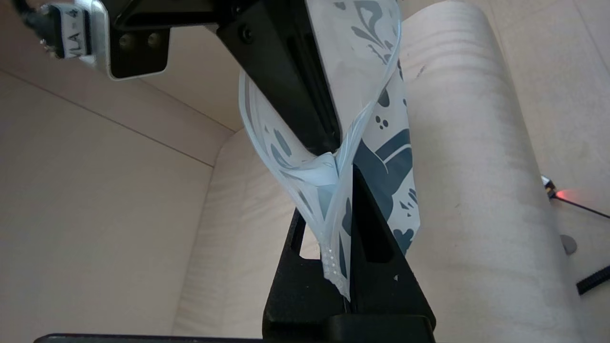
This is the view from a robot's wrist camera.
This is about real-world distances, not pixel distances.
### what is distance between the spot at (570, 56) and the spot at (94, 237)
around 114 centimeters

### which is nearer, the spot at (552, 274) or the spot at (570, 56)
the spot at (552, 274)

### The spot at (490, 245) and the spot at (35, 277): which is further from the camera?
the spot at (35, 277)

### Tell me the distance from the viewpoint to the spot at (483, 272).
around 16 centimeters

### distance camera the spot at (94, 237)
around 36 centimeters

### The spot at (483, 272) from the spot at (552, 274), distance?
around 3 centimeters

